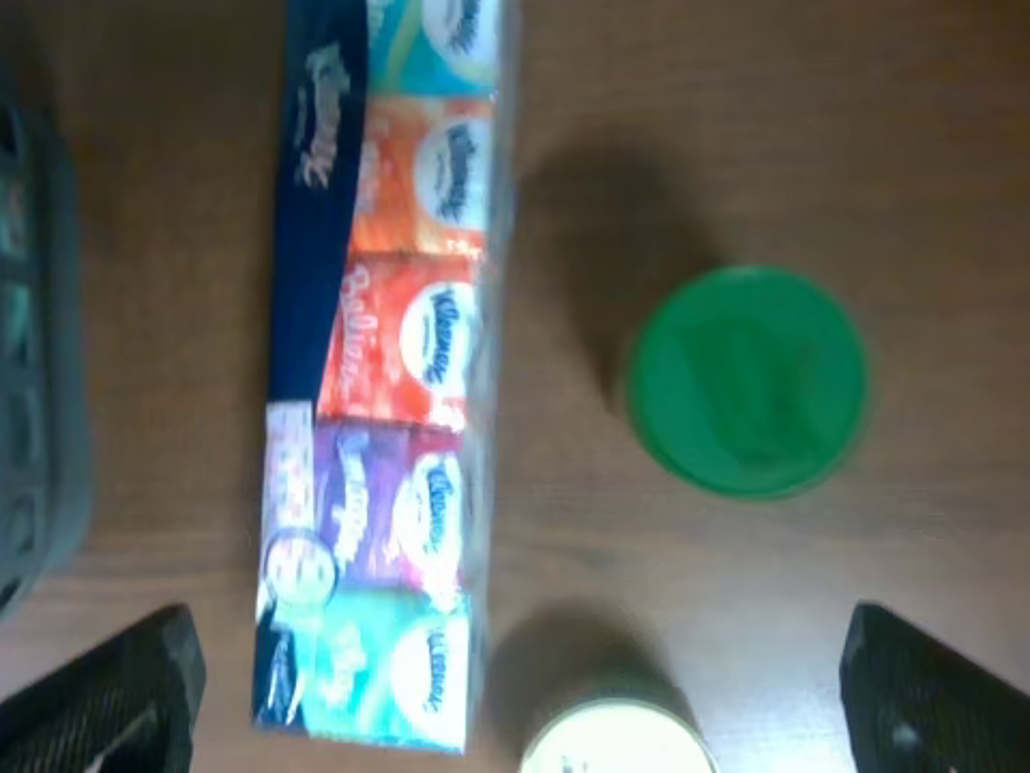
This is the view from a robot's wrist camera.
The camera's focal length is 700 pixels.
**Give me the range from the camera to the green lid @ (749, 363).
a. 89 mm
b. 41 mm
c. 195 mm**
c

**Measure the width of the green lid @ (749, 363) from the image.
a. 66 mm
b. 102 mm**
a

